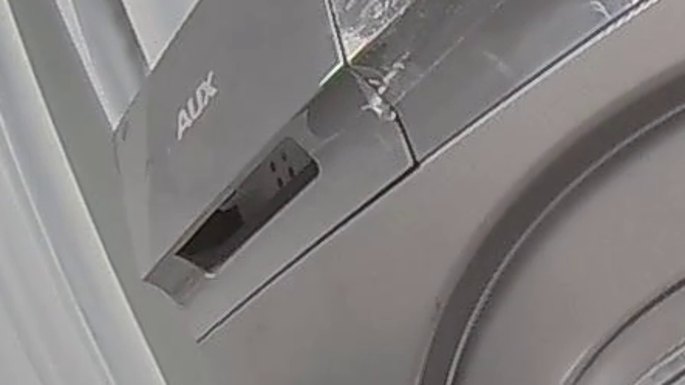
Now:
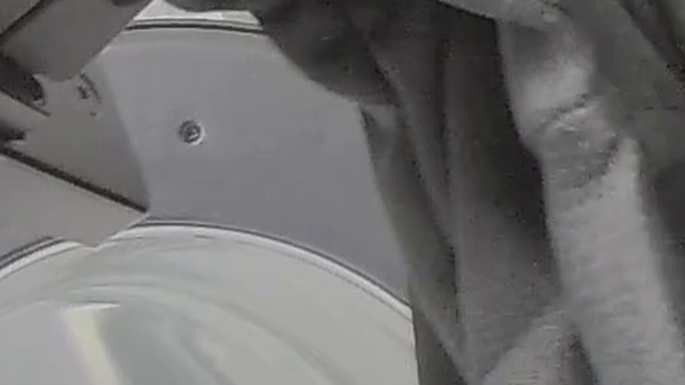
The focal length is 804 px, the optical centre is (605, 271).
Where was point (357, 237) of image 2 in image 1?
out of view
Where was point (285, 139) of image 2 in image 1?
out of view
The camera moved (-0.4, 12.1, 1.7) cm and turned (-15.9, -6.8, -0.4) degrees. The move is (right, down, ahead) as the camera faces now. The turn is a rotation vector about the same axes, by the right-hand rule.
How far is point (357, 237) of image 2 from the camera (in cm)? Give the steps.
Match in image 1: out of view, so can't triangulate
Depth ≈ 30.8 cm
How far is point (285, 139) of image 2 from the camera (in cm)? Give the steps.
Match in image 1: out of view, so can't triangulate
Depth ≈ 29.6 cm
